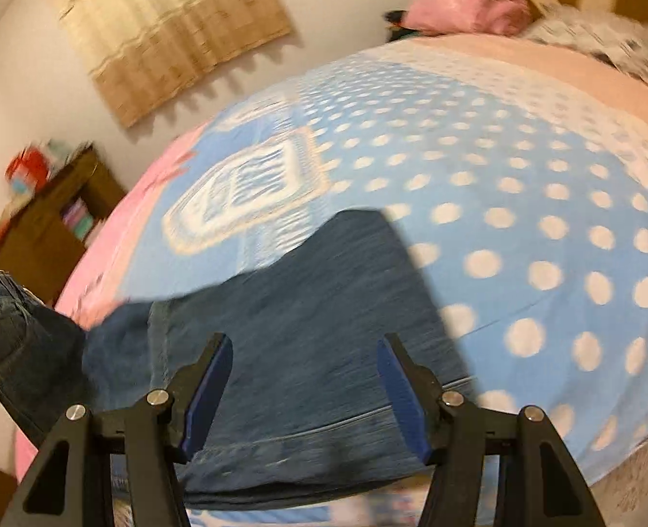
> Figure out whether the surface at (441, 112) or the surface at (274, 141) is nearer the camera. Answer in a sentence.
The nearer one is the surface at (441, 112).
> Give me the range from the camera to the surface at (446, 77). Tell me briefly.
Roughly 585 millimeters from the viewpoint.
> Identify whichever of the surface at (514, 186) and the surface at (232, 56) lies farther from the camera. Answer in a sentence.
The surface at (232, 56) is deeper.
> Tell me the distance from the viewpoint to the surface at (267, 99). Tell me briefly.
1010 millimeters from the camera.
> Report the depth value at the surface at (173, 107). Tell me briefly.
Close to 1852 millimeters.
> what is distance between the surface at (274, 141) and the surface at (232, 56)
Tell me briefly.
Just about 1674 millimeters.
